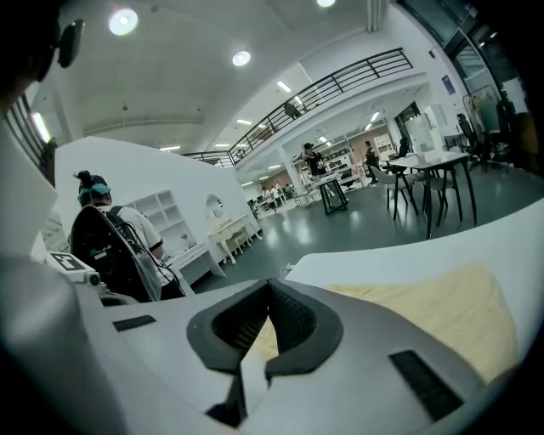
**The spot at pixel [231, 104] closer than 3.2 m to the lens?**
no

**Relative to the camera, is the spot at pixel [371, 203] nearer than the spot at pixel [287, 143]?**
yes

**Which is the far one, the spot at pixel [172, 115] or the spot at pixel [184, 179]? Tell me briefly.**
The spot at pixel [172, 115] is more distant.

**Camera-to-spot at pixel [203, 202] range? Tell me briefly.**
I'd estimate 2.74 m.

